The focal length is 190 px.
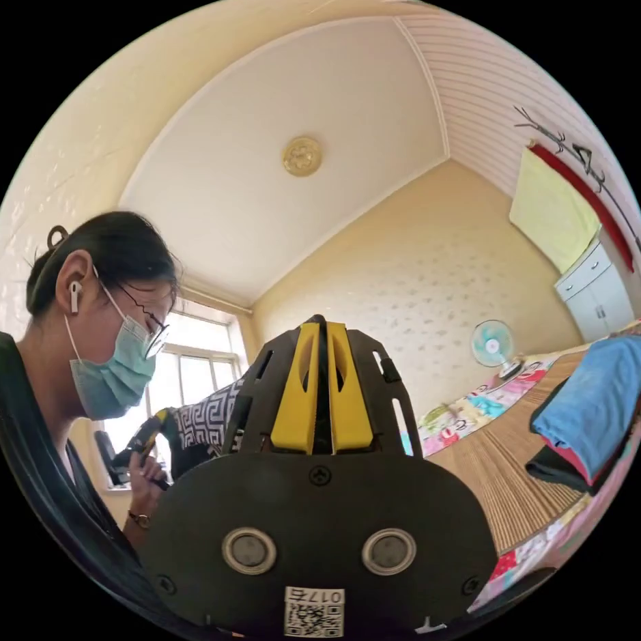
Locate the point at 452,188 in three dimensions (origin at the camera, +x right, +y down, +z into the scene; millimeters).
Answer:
(2114, -2136, 2217)

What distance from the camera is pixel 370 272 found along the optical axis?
2789 mm

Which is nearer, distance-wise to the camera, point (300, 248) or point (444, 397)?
point (444, 397)

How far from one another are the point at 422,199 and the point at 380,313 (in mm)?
2000

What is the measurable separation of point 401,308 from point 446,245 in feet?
3.689

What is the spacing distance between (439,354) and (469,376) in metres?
0.459

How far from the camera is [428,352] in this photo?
7.078 ft

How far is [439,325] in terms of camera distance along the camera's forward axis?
2.140 metres

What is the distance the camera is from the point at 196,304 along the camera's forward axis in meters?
3.094

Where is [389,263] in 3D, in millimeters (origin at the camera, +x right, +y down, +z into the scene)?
(1012, -834, 2647)

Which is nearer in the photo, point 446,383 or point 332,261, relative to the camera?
point 446,383

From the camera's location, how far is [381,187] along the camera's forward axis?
2.646m

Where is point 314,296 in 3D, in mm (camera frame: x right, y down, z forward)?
(-103, -409, 3247)

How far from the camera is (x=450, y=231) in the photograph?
7.221ft

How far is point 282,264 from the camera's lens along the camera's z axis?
3521mm

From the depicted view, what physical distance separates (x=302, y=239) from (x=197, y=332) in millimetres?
2548

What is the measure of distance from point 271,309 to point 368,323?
2023 mm

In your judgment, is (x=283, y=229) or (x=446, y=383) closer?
(x=446, y=383)

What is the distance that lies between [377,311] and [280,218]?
204.9 centimetres

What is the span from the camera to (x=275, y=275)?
3.696 metres

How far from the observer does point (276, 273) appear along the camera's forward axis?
12.010 ft
